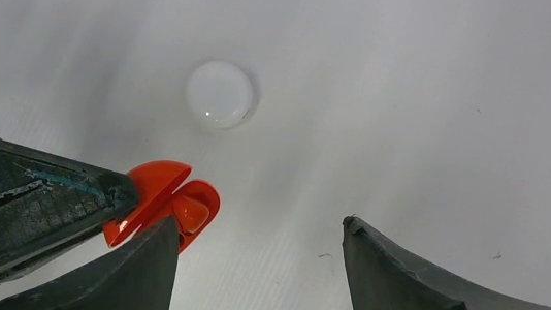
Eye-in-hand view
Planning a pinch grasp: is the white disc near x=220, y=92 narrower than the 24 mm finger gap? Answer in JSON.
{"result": false}
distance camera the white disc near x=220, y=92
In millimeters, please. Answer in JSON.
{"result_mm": 290}
